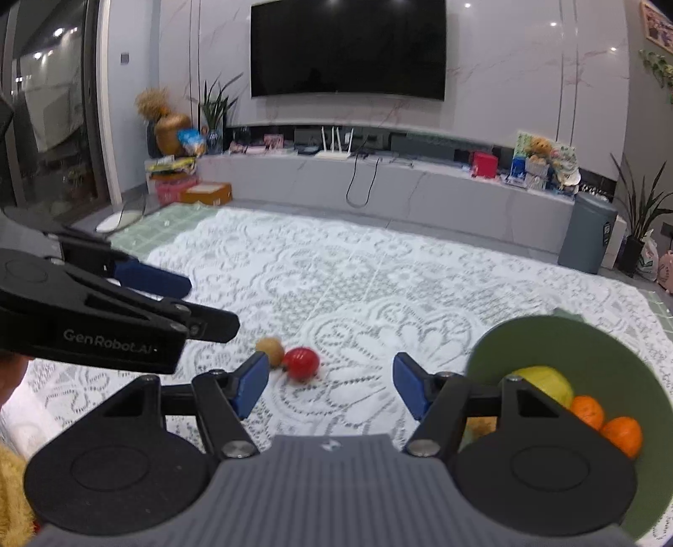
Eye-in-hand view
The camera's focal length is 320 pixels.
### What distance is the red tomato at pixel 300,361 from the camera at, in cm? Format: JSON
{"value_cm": 26.4}

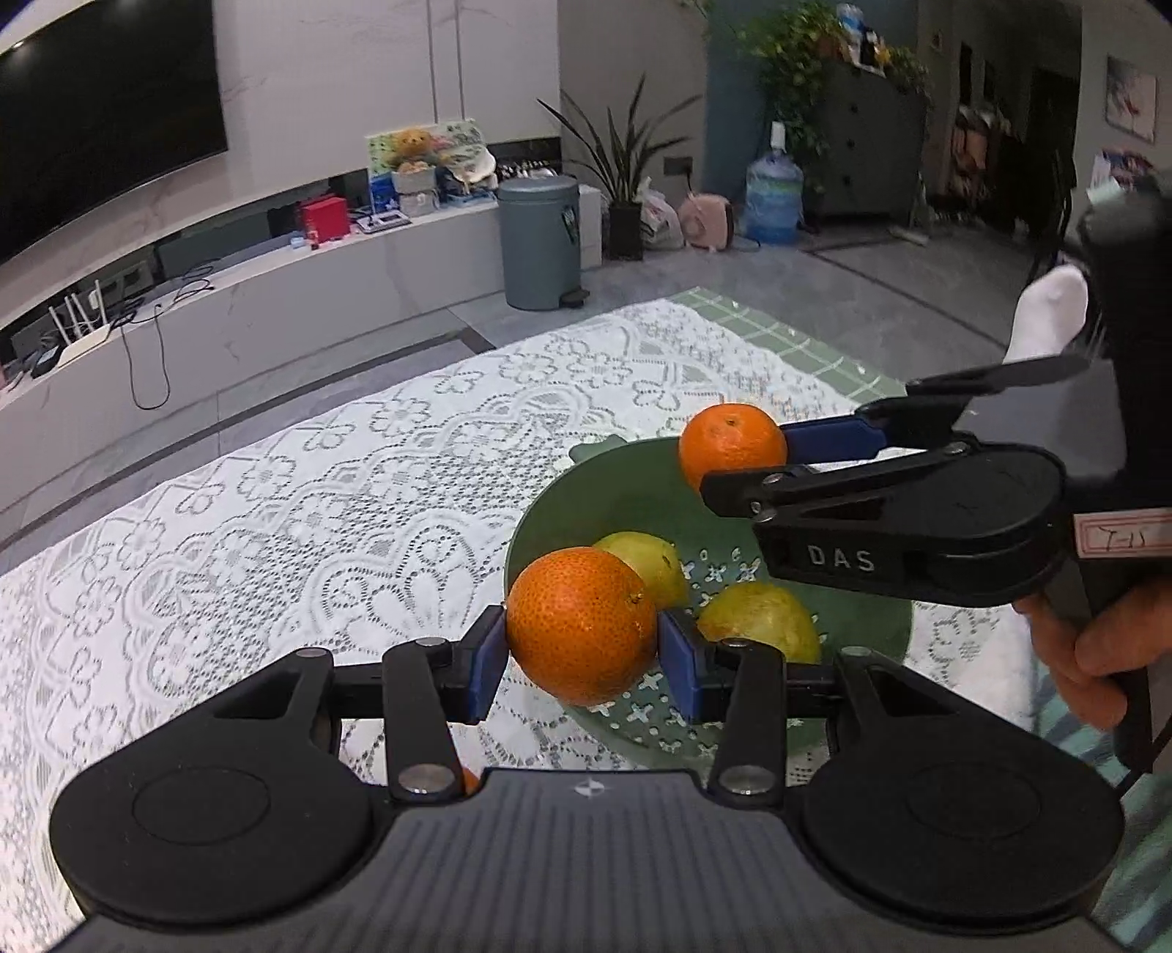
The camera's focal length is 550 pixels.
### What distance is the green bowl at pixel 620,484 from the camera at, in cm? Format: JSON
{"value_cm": 31.6}

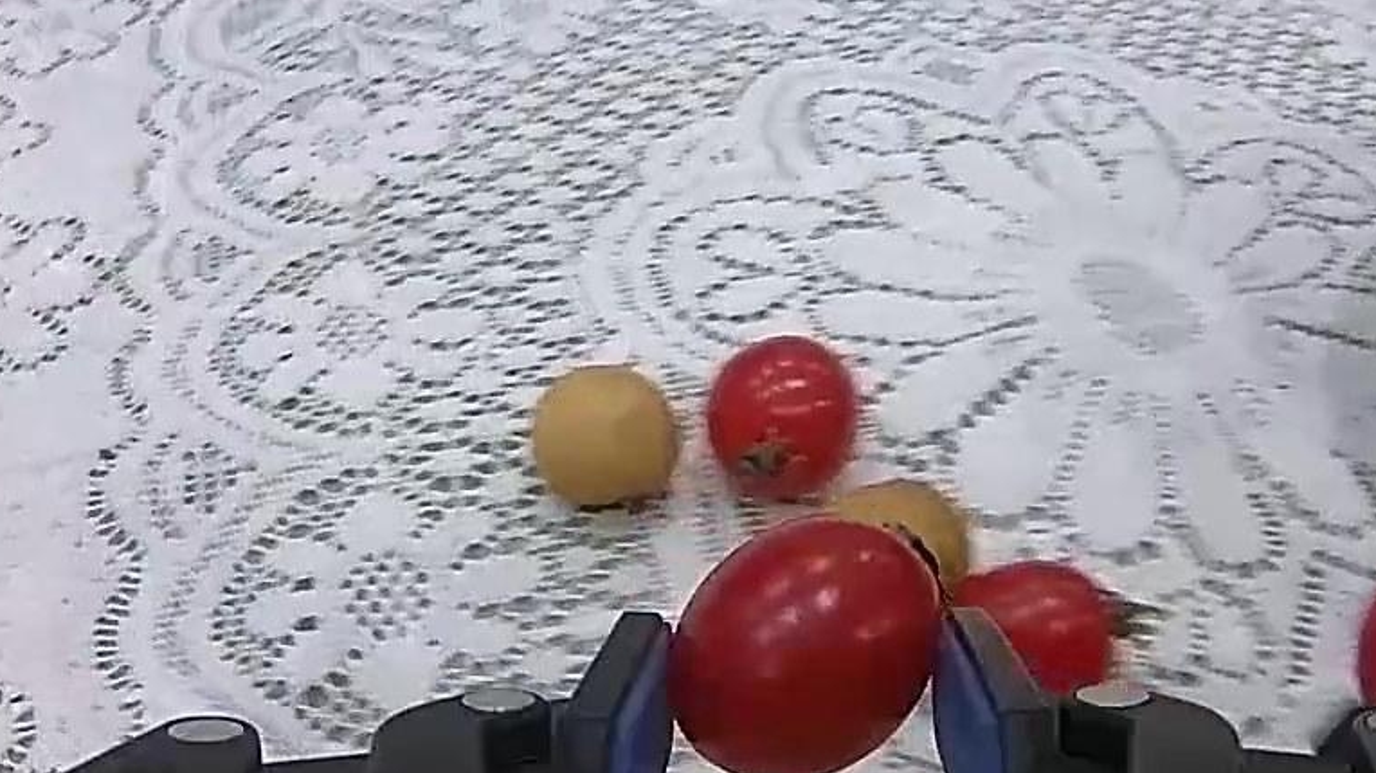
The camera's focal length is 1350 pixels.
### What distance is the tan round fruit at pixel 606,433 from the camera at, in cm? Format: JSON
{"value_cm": 23.6}

